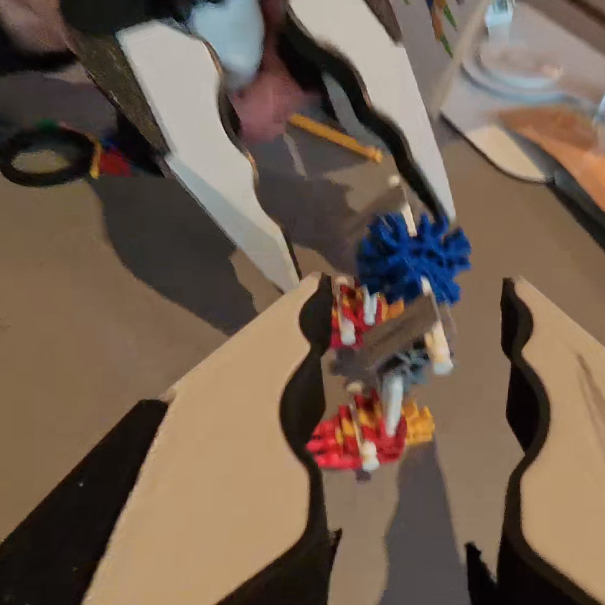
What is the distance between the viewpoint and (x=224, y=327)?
26.4 centimetres

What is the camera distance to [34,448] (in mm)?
229

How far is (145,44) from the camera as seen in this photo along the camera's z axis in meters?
0.21

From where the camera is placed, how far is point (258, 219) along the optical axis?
0.666ft

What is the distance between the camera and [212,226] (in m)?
0.31

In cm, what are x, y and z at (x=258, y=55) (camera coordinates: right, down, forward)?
(-1.4, -9.7, 24.5)

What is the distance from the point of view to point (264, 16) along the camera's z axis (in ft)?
0.79

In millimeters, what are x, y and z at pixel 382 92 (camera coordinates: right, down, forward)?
(31, -74, 210)

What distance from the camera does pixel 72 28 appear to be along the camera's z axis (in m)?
0.21

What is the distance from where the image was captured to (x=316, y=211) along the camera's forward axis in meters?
0.32

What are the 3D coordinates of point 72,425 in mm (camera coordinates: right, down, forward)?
(-81, 47, 234)

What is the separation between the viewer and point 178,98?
8.11 inches
